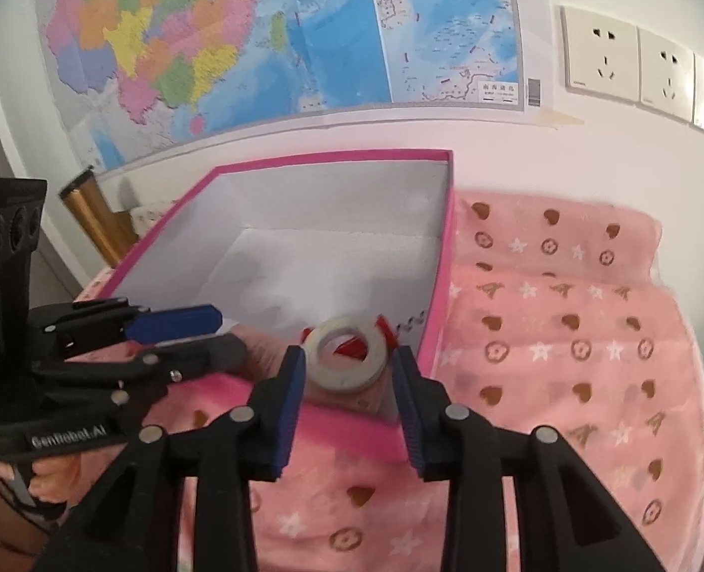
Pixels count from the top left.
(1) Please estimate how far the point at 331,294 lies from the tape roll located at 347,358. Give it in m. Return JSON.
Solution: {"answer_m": 0.101}
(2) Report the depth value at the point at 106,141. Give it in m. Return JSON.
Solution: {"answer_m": 0.421}
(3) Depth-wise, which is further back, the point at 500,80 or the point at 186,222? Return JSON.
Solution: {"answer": "point at 186,222"}
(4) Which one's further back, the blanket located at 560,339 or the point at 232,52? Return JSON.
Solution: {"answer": "point at 232,52"}
